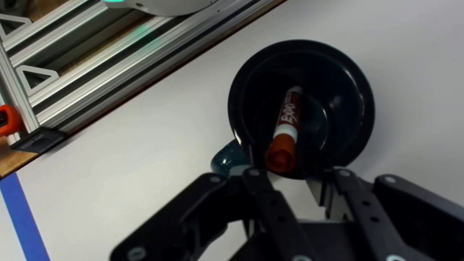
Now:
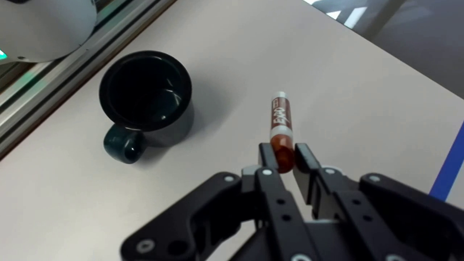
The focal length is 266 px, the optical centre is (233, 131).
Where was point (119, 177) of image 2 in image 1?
hidden
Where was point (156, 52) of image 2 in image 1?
[324, 45]
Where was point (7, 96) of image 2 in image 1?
[117, 50]
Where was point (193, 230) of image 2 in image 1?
on the gripper
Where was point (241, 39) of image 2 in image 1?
[433, 42]
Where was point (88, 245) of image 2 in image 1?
out of view
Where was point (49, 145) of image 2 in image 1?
[146, 120]
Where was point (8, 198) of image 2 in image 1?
[92, 166]
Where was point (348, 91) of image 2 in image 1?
out of view
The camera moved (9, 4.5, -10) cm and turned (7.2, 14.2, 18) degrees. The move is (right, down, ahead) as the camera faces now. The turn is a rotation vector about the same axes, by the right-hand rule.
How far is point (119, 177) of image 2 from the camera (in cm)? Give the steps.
Match in image 1: hidden, so can't triangulate
Estimated depth ≈ 36.0 cm
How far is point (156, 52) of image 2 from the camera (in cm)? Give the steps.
Match in image 1: (324, 45)
Lens distortion: small
With the camera's turn undone = (324, 45) rotated by (-7.2, -14.2, -18) degrees = (231, 71)
Disparity in x = 231 − 156 = 75 px
Pixels from centre = 231 − 233 = -2 px
Depth = (focal length × move right − pixels from centre × move ahead) ÷ disparity = (266 × 9 − (-2) × (-10)) ÷ 75 = (2394 − 20) ÷ 75 = 2374 ÷ 75 = 31.7 cm
